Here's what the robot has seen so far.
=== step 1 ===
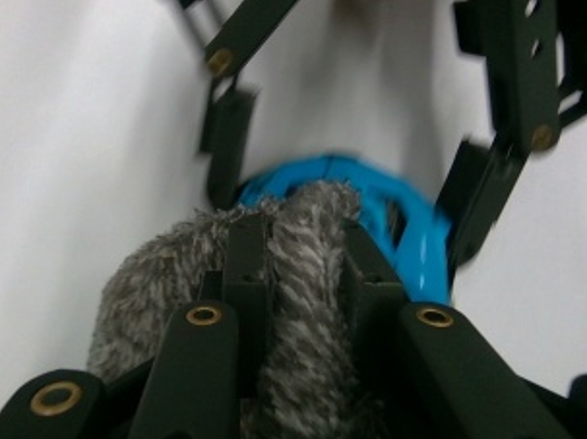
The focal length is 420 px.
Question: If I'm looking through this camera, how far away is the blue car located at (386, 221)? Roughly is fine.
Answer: The depth is 133 mm.

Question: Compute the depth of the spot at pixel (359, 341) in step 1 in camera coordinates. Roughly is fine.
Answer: 76 mm from the camera.

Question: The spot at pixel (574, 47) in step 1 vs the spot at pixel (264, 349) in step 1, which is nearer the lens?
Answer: That's the spot at pixel (264, 349) in step 1.

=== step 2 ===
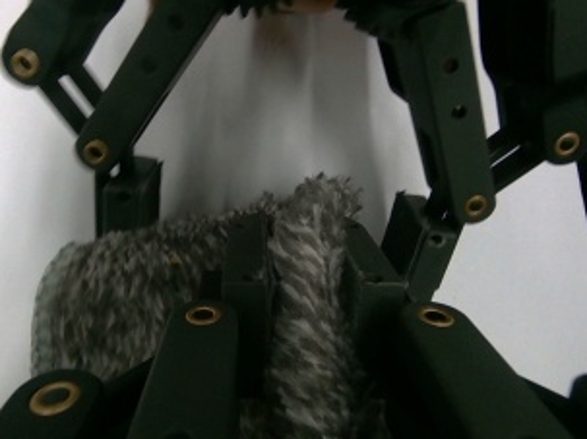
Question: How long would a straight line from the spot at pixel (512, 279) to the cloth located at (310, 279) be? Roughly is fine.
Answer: Roughly 103 mm.

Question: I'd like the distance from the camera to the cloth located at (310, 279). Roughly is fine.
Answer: Approximately 75 mm.

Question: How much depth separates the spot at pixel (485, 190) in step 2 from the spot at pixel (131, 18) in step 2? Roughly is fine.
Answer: The spot at pixel (131, 18) in step 2 is farther by 50 mm.

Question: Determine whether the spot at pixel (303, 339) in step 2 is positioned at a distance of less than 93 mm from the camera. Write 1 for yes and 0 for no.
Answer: 1

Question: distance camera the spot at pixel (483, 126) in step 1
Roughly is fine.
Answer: Depth: 171 mm.

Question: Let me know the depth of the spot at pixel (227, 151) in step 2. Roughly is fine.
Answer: The camera is 145 mm from the spot at pixel (227, 151) in step 2.

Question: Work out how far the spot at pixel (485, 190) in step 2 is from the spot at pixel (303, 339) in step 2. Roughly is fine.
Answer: About 59 mm.

